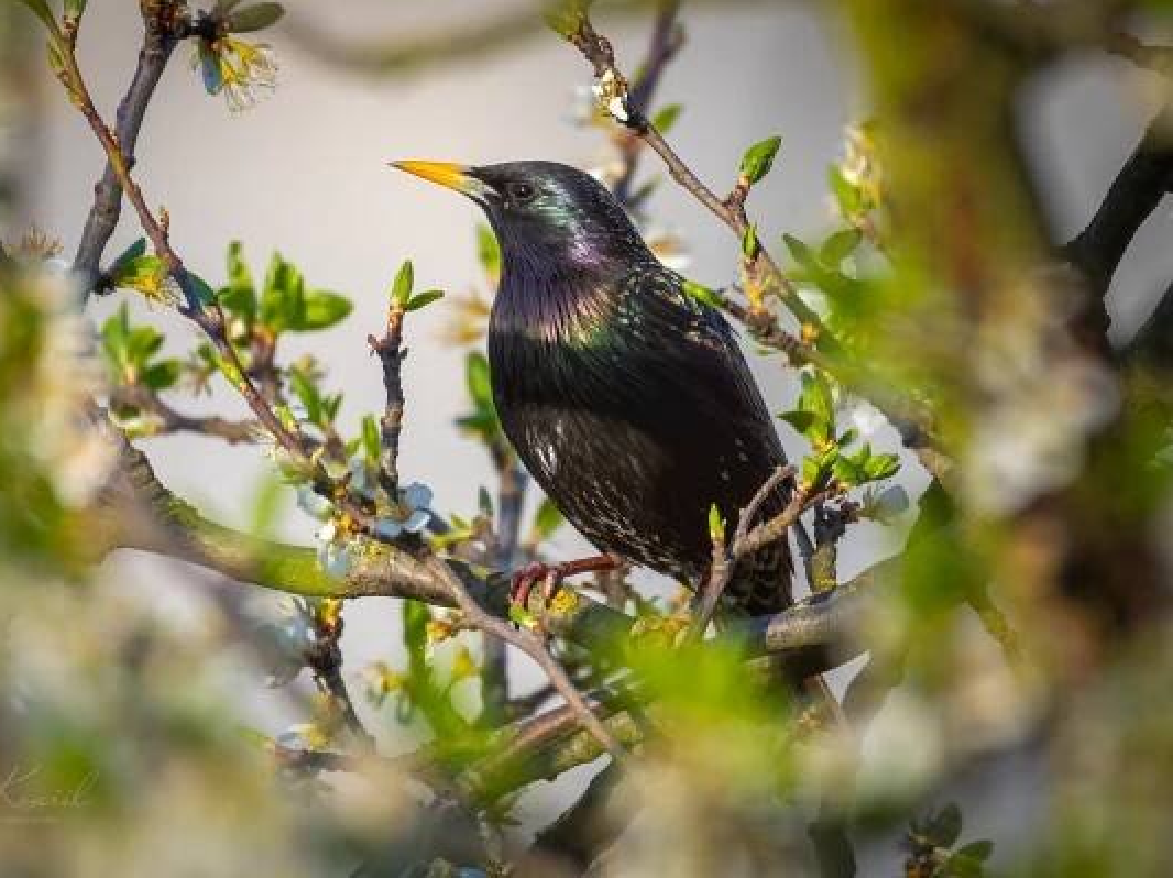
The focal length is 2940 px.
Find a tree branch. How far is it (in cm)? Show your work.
Pixel: (392, 394)
Edges: (390, 498), (392, 300)
Apparent span = sqrt((392 - 390)^2 + (498 - 300)^2) = 198 px
True span: about 4.5 cm
Depth = focal length * true span / apparent span = 2940 * 4.5 / 198 = 66.8 cm
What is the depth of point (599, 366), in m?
0.963
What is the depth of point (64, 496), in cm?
48.0
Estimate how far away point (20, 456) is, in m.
0.471
